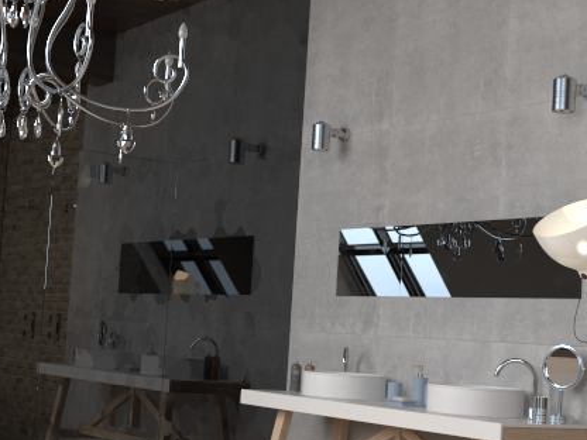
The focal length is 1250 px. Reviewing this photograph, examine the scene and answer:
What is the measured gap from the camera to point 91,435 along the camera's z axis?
6.69 metres

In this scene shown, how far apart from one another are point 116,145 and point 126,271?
0.69m

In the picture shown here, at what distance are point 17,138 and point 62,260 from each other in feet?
2.25

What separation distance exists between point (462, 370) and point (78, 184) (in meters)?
2.27

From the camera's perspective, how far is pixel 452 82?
6471 millimetres

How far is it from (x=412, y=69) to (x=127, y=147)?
7.01ft

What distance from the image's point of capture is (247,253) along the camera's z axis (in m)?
7.31

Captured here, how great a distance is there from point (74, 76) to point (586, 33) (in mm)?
2698

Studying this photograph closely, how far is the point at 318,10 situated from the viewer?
7.56 m

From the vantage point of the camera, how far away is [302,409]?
6271 mm

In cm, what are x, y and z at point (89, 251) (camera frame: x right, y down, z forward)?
(-110, 17, 674)

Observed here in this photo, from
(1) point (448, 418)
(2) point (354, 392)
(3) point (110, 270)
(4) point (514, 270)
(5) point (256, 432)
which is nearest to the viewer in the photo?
(1) point (448, 418)

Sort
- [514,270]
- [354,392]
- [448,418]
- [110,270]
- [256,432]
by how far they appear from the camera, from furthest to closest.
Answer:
[256,432] → [110,270] → [354,392] → [514,270] → [448,418]

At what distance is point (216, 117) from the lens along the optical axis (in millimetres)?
7232

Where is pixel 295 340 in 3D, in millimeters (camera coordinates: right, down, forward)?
(12, 715, 7391)

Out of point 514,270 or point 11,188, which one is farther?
point 11,188

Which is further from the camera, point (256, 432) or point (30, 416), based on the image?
point (256, 432)

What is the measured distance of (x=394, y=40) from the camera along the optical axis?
6909 millimetres

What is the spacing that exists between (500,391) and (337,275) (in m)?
1.78

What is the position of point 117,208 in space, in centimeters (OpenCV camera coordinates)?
(-97, -7, 685)

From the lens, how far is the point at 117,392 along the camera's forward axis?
680 cm

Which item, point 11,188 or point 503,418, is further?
point 11,188

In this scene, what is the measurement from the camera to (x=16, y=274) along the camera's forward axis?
6498 mm
